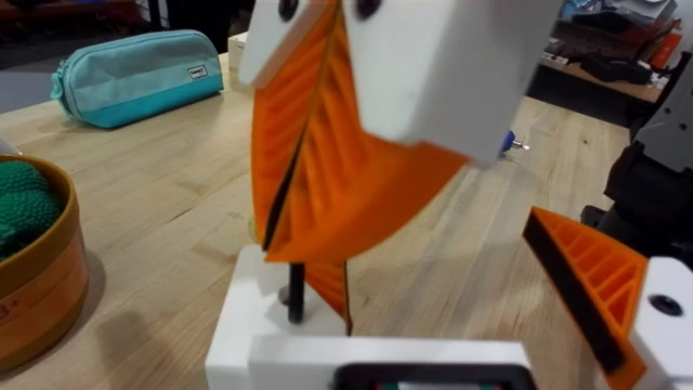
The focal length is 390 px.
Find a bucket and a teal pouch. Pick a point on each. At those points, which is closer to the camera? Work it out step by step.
Bucket: at (43, 283), depth ≈ 24.3 cm
Teal pouch: at (136, 70), depth ≈ 51.2 cm
Compare the depths: 24.3 < 51.2
Answer: bucket
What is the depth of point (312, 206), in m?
0.12
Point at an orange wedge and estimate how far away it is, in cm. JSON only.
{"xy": [324, 284], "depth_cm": 12.4}
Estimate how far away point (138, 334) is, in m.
0.29
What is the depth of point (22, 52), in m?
2.38
